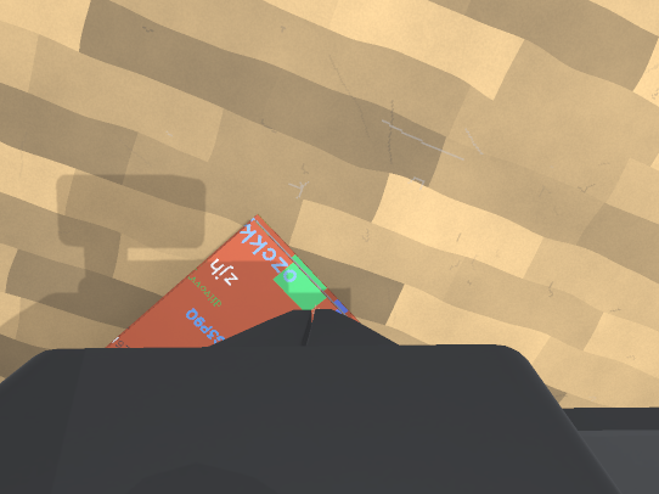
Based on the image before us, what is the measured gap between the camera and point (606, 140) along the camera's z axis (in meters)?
0.179

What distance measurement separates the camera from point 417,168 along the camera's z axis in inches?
7.19

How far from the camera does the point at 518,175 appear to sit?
183 mm

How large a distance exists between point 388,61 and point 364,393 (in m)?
0.148

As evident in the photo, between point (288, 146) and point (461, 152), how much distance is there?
6.7 cm

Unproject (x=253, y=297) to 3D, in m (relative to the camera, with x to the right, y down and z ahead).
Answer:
(-0.030, 0.020, 0.188)

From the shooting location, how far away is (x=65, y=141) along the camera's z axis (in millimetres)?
181

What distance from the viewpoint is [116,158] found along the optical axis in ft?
0.601

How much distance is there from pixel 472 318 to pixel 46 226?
17.9cm

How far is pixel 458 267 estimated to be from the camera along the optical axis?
0.639 ft

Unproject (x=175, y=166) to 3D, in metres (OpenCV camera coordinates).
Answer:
(-0.059, -0.031, 0.184)

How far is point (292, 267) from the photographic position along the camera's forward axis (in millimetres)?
184

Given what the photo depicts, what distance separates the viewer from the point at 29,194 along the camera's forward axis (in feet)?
0.616

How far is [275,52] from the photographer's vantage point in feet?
0.560

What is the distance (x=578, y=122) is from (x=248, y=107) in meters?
0.126

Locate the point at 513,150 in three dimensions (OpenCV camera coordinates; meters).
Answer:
(0.072, -0.037, 0.180)
